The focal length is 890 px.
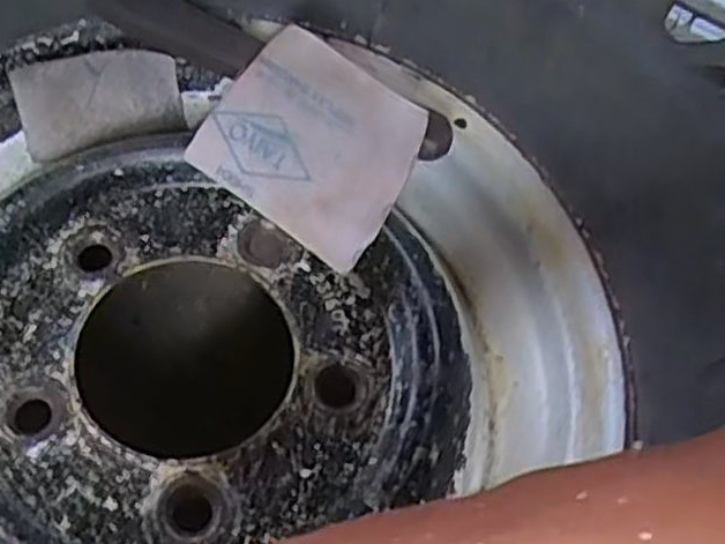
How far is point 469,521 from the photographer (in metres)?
0.27

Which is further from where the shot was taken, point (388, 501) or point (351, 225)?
point (351, 225)

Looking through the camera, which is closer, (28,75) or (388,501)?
(388,501)

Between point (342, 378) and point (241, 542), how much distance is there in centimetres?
9.9

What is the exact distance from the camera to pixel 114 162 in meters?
0.50

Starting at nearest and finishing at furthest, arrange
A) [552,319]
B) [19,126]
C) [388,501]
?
[388,501] → [552,319] → [19,126]

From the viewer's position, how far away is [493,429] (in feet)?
1.61

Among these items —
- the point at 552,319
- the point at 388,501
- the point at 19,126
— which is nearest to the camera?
the point at 388,501

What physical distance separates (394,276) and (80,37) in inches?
9.78

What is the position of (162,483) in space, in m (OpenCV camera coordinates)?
(-0.098, 0.103, 0.430)

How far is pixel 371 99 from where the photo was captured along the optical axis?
50.3 cm

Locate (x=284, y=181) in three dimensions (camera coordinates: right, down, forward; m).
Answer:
(-0.045, -0.052, 0.513)

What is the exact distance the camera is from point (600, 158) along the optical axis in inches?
19.53

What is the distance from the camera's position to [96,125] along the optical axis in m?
0.56

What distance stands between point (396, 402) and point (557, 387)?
0.09 meters

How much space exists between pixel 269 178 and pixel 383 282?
9.2 centimetres

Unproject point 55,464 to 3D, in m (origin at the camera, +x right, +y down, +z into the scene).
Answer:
(-0.151, 0.095, 0.432)

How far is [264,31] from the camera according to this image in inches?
22.11

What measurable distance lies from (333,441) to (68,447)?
5.20 inches

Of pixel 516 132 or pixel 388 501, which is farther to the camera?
pixel 516 132

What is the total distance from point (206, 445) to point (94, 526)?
20.6 centimetres

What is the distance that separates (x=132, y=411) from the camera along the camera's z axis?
25.42 inches

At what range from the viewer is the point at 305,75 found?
503 millimetres
